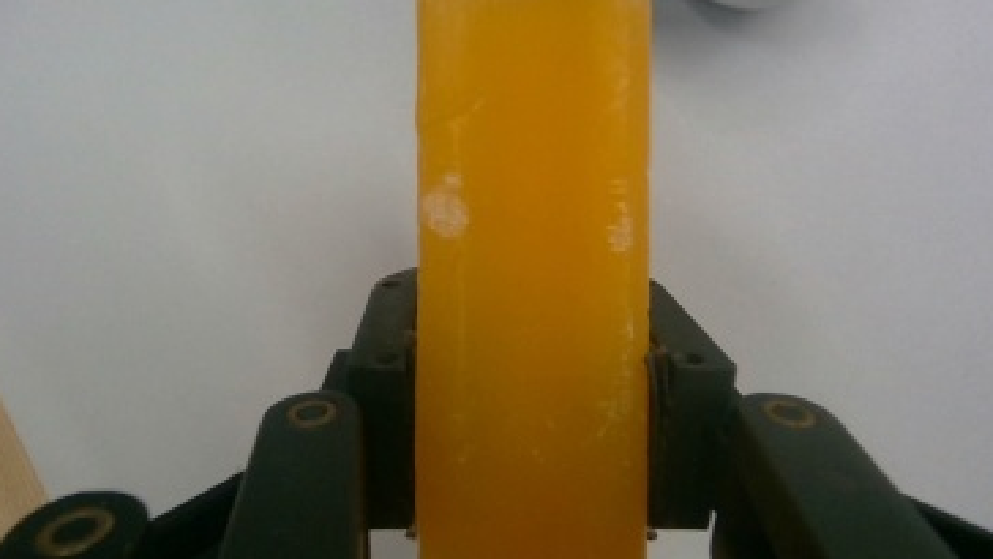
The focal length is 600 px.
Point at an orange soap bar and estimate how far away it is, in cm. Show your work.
Position in the image: (533, 50)
Endpoints: (419, 288), (646, 290)
Span in the image = sqrt((646 - 419)^2 + (290 - 288)^2) = 227 px
Physical span ≈ 3.0 cm
Distance = focal length * physical span / span in the image = 600 * 3.0 / 227 = 7.9 cm
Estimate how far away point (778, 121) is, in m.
0.216
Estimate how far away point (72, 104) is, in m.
0.209
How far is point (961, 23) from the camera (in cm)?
22.8
